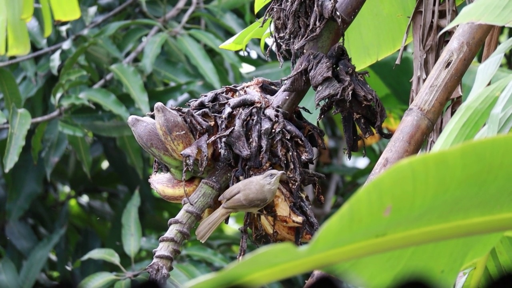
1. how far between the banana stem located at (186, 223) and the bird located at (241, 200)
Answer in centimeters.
10.5
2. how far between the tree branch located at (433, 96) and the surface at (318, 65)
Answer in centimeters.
23.6
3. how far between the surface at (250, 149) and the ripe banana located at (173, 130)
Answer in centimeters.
14.0
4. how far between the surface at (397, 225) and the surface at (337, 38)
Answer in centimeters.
50.7
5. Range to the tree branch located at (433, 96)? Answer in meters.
1.551
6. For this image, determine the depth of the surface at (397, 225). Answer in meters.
1.155
